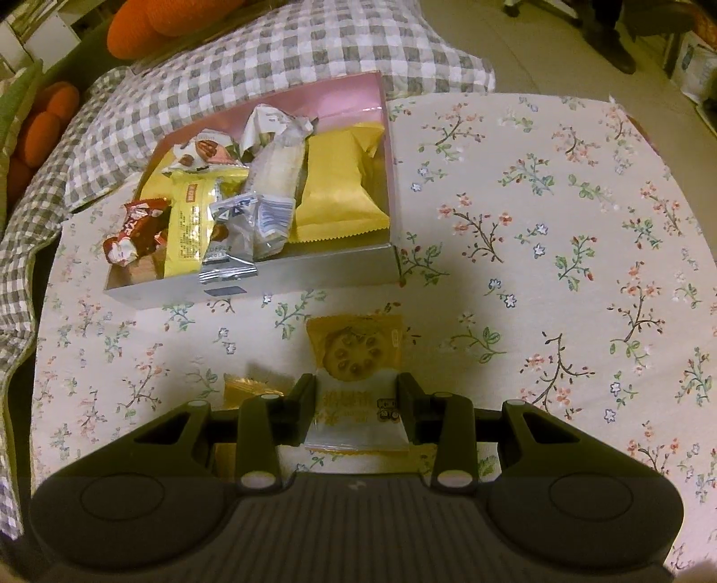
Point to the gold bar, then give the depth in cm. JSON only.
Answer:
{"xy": [243, 389], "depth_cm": 17.3}

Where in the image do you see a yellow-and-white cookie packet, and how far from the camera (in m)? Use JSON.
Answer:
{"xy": [356, 358], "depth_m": 0.135}

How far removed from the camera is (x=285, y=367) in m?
0.214

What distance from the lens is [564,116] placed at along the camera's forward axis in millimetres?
245

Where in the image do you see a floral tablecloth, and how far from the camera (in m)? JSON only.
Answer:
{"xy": [560, 224], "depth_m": 0.209}

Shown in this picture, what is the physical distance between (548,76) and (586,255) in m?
0.931

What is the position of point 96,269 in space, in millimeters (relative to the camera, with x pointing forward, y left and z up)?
(300, 302, 42)

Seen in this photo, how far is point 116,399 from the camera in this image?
238 millimetres

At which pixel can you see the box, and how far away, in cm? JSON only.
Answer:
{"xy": [313, 263], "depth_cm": 19.3}

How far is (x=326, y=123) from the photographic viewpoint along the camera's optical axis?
288mm

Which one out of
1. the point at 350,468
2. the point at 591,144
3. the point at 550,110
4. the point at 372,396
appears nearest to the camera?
the point at 372,396

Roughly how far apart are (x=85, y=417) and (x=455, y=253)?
372 mm

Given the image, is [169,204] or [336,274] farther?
[169,204]

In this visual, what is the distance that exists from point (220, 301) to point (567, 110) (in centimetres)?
37.9

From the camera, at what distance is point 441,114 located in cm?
26.7

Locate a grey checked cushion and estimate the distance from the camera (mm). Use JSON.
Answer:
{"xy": [223, 58], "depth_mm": 281}

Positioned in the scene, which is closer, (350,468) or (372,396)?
(372,396)

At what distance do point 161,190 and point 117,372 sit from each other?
0.561 feet

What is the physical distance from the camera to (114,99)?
0.338 metres

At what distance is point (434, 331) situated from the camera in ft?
0.663

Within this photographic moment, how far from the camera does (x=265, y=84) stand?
28.1cm

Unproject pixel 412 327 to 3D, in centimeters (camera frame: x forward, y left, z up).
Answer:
(20.6, -3.5, -1.4)
